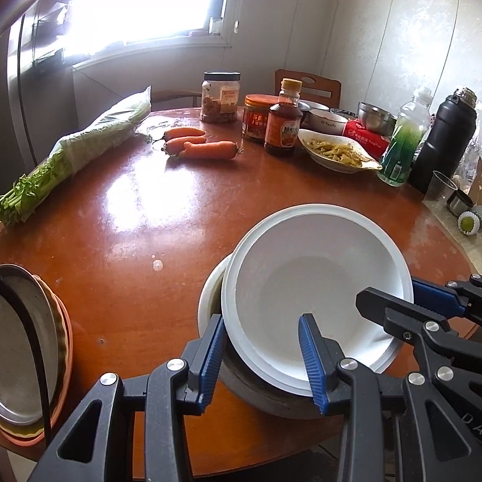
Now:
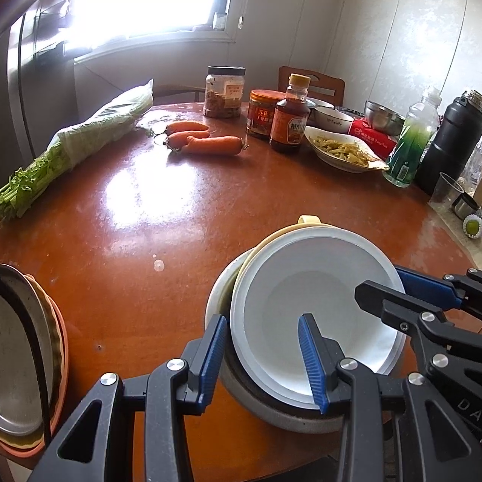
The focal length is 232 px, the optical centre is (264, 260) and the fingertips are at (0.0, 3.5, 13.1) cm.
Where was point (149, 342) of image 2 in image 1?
[147, 336]
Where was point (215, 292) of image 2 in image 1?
[207, 287]
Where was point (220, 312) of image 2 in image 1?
[214, 308]
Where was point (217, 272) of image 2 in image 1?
[211, 270]
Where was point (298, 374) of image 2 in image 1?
[296, 360]
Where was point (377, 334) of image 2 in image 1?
[374, 328]
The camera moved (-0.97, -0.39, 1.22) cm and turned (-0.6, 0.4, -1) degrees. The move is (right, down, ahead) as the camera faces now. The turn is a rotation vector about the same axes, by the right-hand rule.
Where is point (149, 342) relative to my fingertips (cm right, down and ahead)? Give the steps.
In image 1: (147, 336)
Lens distortion: too large to triangulate
Depth by eye ≈ 15.9 cm
Right of the camera ≈ -9.2 cm
Down from the camera ≈ 6.5 cm
From the fingertips = (right, down, depth) - fingertips = (-9.2, 6.5, 15.9) - (0.0, 3.5, 13.1) = (-9.2, 3.0, 2.8) cm
Would closing now pinch that exact spot? no
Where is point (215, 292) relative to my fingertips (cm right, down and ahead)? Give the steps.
In image 1: (207, 287)
Lens distortion: too large to triangulate
Depth by eye ≈ 14.2 cm
Right of the camera = (x - centre x) × depth / focal length = (215 - 264) × 14.2 / 232 = -3.0 cm
Down from the camera = (y - centre y) × depth / focal length = (292 - 260) × 14.2 / 232 = 2.0 cm
From the fingertips = (right, down, depth) - fingertips = (-3.0, 2.0, 14.2) - (0.0, 3.5, 13.1) = (-3.0, -1.5, 1.1) cm
Would closing now pinch that exact spot? no
